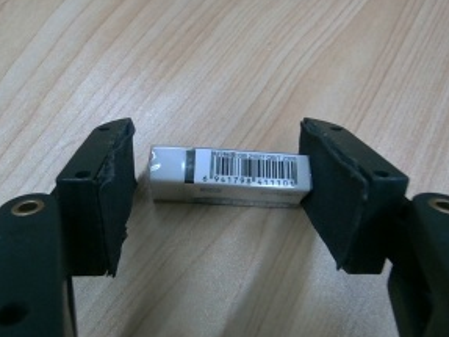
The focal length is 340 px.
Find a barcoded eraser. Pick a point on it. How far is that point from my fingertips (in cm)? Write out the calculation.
Where the fingertips would meet: pixel (224, 174), depth ≈ 11.2 cm
Barcoded eraser: pixel (230, 176), depth ≈ 8.6 cm
Forward = object depth − fingertip depth = 8.6 − 11.2 = -2.6 cm
Right of the fingertips ≈ -0.1 cm
Down from the fingertips ≈ -0.1 cm
Distance = √(forward² + right² + down²) = √((-2.6)² + (-0.1)² + (-0.1)²) = 2.6 cm
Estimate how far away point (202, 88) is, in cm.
12.4
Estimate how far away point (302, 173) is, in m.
0.090
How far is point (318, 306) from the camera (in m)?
0.092
